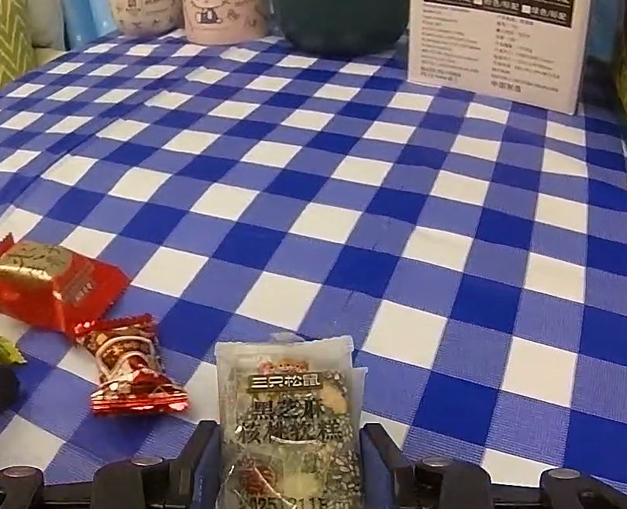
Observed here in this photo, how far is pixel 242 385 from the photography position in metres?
0.142

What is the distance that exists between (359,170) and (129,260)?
0.133 meters

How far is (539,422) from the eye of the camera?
0.618 ft

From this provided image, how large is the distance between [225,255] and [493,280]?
120 mm

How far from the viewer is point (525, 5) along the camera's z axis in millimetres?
358

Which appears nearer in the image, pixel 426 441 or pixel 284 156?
pixel 426 441

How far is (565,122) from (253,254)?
247 millimetres

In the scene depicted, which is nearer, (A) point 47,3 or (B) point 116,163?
(B) point 116,163

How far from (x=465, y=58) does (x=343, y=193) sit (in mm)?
180

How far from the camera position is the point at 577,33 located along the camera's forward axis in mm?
353

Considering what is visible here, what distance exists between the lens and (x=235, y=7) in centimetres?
50.5

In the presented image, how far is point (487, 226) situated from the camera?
275 mm

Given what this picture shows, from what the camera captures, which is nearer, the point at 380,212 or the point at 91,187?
the point at 380,212

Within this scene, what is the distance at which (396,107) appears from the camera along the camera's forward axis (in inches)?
15.34

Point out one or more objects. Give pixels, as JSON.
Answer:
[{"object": "clear packet", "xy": [288, 459]}]

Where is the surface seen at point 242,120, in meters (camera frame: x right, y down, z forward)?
(-0.046, -0.089, 0.377)

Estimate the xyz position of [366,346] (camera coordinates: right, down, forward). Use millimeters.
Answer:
(20, 35, 220)

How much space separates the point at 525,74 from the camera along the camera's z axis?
387 mm
